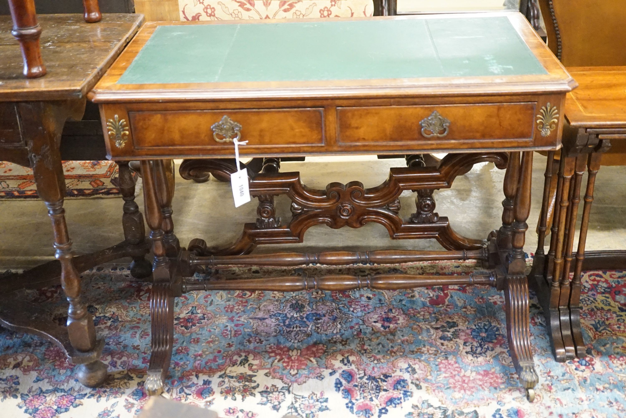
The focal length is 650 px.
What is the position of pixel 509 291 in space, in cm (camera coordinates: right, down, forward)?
(69, 29, 228)

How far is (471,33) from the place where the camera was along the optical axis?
2.12 m

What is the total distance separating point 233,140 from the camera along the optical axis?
1814 mm

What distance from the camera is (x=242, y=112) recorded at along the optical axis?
5.87 feet

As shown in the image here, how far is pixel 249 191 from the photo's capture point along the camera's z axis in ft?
7.81

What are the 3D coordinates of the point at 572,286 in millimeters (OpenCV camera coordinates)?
(926, 276, 2326)

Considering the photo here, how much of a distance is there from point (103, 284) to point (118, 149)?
111cm

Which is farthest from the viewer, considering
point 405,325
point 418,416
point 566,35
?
point 566,35

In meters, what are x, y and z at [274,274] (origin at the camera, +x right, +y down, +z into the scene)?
(-0.16, 0.28, 2.78)

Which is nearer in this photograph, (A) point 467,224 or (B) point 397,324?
(B) point 397,324

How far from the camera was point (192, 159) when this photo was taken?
2.36m

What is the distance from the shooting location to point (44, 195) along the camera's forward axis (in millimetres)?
1939

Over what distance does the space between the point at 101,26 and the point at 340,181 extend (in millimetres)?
1531

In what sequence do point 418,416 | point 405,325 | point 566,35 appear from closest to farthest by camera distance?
point 418,416
point 405,325
point 566,35

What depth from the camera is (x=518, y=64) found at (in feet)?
6.10

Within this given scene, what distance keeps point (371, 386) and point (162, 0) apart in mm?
2053

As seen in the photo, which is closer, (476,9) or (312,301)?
(312,301)

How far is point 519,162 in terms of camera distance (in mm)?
2209

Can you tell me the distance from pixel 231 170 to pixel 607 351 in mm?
1488

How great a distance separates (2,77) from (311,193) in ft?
3.65

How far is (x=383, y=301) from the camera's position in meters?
2.59

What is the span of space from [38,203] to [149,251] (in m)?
1.03
